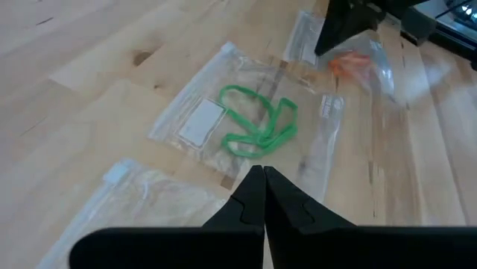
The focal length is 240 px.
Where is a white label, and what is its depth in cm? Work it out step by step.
Location: (203, 120)
Endpoints: (191, 115), (212, 129)
Size in pixels = √((212 - 191)² + (129 - 115)²) = 25 px
Actual size ≈ 2.3 cm
Distance from the camera = focal length × actual size / size in pixels = 240 × 2.3 / 25 = 22.1 cm
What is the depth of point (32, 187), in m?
0.14
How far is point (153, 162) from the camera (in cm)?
17.6
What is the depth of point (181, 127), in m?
0.20
